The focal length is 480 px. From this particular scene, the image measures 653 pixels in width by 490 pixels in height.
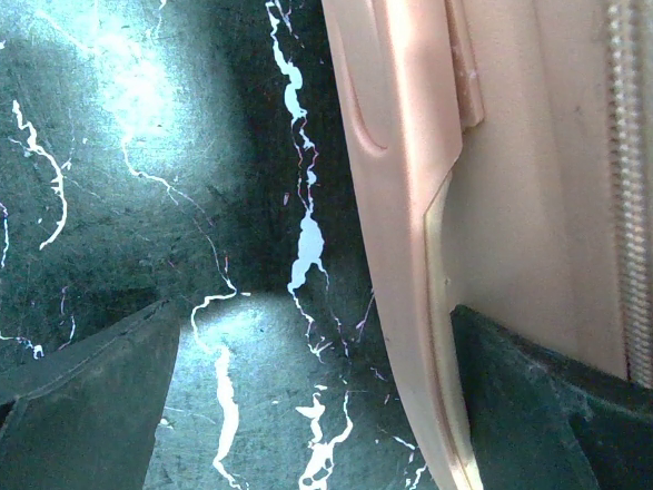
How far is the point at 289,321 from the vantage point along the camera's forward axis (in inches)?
7.23

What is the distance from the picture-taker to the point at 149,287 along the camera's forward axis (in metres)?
0.15

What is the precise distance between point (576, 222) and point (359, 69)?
56 mm

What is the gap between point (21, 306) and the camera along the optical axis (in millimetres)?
137

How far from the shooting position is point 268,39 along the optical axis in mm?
154

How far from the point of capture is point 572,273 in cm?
9.8

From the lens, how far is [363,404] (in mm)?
214

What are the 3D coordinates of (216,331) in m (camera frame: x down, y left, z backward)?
(0.031, 0.039, -0.170)

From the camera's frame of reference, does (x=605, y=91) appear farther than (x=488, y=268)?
No

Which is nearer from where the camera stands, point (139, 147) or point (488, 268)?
point (488, 268)

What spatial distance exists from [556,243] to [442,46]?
0.05 metres

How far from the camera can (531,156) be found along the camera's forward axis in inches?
3.84

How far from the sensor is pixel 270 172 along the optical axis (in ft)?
0.54

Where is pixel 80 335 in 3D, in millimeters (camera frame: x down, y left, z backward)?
(28, 77, -148)

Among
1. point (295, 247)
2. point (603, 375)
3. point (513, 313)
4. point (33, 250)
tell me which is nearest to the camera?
point (603, 375)

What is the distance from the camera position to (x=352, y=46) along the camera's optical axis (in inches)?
4.26

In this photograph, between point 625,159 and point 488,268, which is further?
point 488,268

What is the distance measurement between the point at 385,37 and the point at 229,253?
0.306 feet

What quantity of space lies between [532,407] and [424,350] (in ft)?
0.11

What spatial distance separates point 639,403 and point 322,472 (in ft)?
0.54

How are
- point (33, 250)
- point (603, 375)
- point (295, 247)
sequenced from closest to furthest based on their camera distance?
point (603, 375), point (33, 250), point (295, 247)

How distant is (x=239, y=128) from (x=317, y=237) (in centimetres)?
4.9

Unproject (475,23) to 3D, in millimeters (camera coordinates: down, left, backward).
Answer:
(-44, -30, -97)
